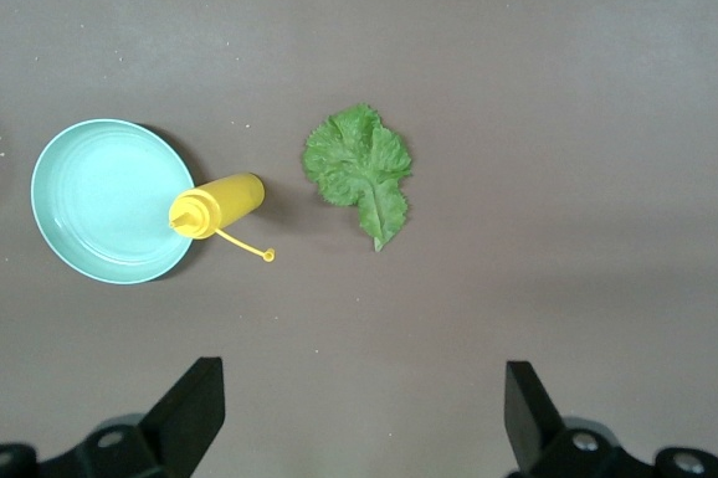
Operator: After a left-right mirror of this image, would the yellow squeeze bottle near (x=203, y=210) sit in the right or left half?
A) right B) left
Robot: A
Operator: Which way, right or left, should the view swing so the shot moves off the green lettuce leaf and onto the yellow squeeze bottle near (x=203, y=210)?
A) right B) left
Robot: B
